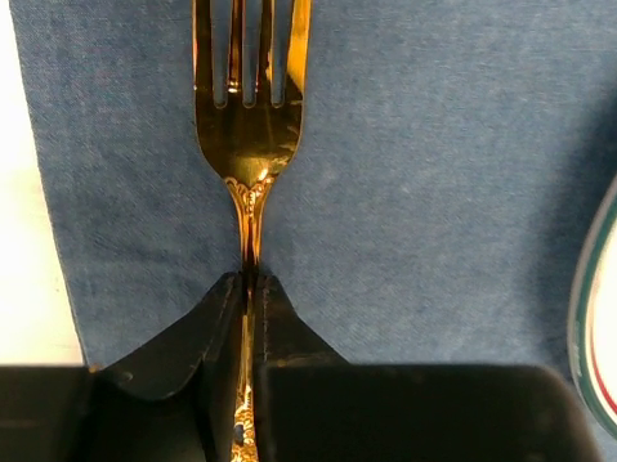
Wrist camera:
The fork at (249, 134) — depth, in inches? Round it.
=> The fork at (249, 134) has a depth from the camera of 5 in.
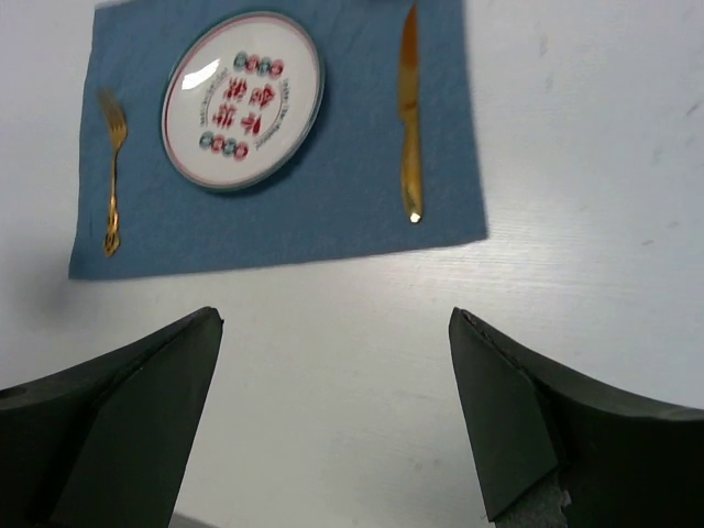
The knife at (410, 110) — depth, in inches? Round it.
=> The knife at (410, 110) has a depth from the camera of 16 in.
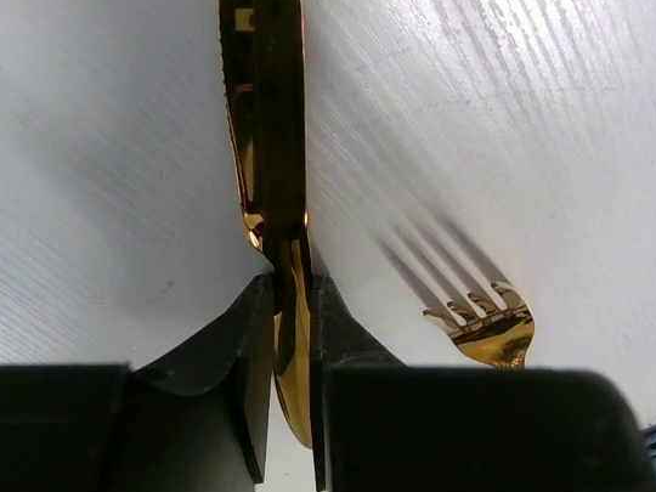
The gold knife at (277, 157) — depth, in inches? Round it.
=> The gold knife at (277, 157) has a depth from the camera of 5 in.
